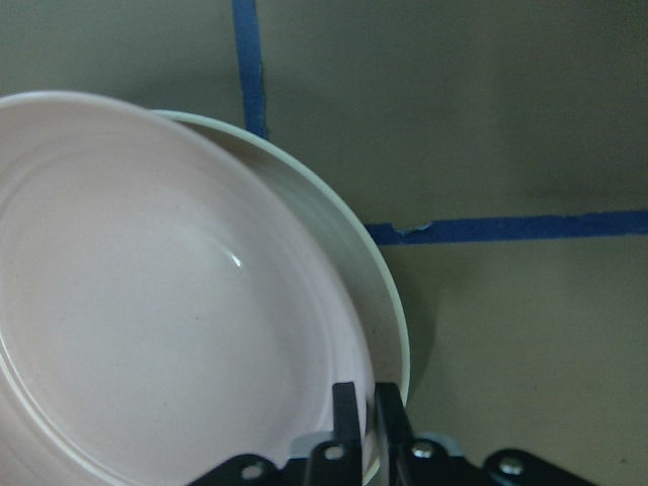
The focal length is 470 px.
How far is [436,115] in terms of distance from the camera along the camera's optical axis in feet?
0.613

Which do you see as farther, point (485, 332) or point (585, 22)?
point (485, 332)

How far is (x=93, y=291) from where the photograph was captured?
7.86 inches

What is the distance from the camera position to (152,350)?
0.204m

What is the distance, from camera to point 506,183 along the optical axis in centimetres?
18.9

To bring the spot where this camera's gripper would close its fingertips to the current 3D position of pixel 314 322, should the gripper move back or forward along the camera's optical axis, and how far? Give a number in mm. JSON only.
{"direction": "forward", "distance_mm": 21}

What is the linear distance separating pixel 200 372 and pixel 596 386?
0.564 feet

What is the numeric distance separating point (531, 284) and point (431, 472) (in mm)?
117

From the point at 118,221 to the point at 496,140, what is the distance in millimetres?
153

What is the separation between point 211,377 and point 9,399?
0.094 meters

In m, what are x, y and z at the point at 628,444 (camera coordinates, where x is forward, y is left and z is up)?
(0.208, -0.134, -0.089)

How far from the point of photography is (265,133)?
0.199m

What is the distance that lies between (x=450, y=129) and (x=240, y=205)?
8.8 cm

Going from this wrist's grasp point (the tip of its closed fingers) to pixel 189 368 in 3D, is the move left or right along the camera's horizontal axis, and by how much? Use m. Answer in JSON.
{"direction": "left", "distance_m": 0.072}

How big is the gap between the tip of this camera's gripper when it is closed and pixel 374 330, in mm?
35

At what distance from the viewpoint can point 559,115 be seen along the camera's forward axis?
0.590 ft

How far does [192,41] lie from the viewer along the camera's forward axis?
196mm

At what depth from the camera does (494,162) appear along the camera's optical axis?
188 millimetres

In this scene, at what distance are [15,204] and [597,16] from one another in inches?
9.16

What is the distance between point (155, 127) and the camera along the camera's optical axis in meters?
0.160

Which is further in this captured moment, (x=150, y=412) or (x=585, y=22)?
(x=150, y=412)

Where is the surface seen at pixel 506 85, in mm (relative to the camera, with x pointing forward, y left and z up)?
(180, -69, 61)

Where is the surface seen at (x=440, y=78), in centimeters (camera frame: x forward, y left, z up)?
(18.3, -4.5, 6.5)

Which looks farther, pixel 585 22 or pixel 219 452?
pixel 219 452

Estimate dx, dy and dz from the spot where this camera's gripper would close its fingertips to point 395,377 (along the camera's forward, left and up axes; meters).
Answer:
(0.024, -0.015, 0.005)
